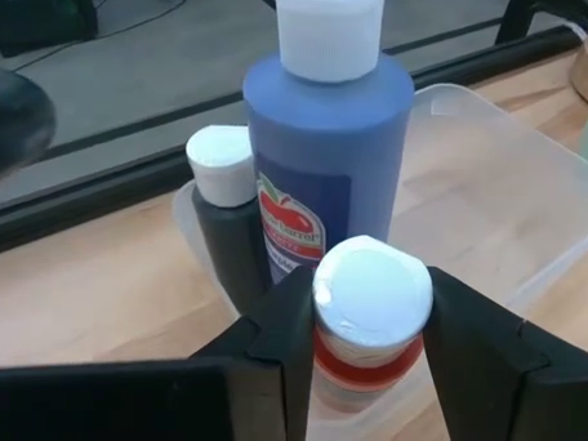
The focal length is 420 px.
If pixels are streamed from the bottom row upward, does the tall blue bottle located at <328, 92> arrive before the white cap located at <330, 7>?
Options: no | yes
yes
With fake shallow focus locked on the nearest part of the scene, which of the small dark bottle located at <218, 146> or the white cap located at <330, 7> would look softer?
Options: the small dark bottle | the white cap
the small dark bottle
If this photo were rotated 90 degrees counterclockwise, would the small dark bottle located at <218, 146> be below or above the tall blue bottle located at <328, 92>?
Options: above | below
below
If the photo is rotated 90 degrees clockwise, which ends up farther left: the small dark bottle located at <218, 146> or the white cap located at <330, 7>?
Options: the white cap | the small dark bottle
the small dark bottle
